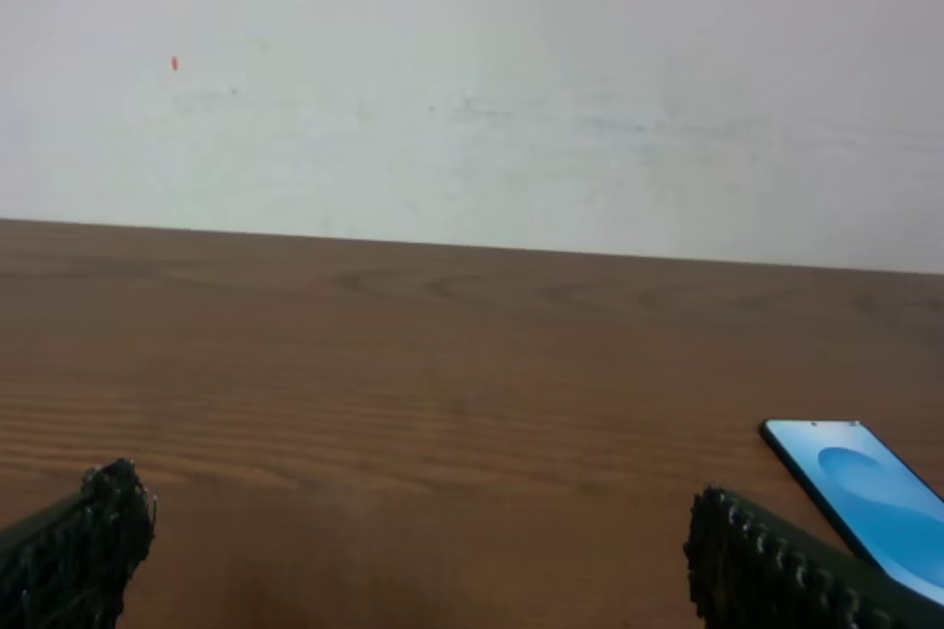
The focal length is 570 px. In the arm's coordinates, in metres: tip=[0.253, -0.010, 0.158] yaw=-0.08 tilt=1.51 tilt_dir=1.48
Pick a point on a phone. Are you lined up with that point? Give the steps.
Phone: pixel (897, 525)
Spot straight below the gripper: below the image
Gap right in the image ≈ 0.283 m
Gap up in the image ≈ 0.149 m
Image right, in the arm's axes = (cos(yaw), sin(yaw)) = (cos(-0.08), sin(-0.08)) = (0.997, -0.080)
Image up, in the arm's axes = (-sin(yaw), cos(yaw)) = (0.080, 0.997)
Move = gap right * image right + gap up * image up = 0.283 * (0.997, -0.080) + 0.149 * (0.080, 0.997) = (0.294, 0.126) m
Goal = tip + move = (0.253, -0.010) + (0.294, 0.126) = (0.547, 0.116) m
Distance to move = sqrt(0.294^2 + 0.126^2) = 0.320 m
Lined up (within 0.02 m)? 0.320 >= 0.02, so no
